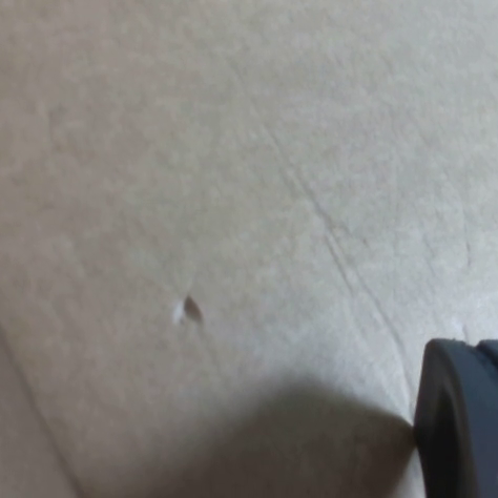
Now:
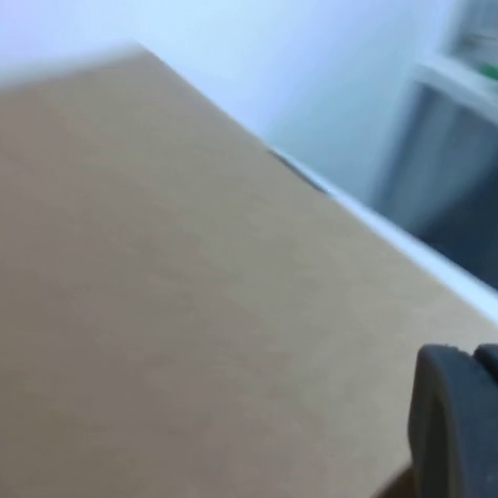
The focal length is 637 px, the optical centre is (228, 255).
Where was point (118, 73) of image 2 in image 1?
out of view
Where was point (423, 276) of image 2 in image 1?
out of view
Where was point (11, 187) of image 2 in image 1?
out of view
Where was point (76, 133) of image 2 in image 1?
out of view
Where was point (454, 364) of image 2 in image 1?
on the gripper
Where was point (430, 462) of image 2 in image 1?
on the gripper
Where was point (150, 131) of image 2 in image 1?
out of view
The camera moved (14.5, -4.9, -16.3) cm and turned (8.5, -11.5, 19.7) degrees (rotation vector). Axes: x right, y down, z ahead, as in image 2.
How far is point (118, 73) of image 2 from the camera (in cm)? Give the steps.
Same point in image 1: out of view, so can't triangulate
Depth by eye ≈ 53.7 cm
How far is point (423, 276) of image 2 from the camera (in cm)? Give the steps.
Same point in image 1: out of view, so can't triangulate
Depth by eye ≈ 43.4 cm
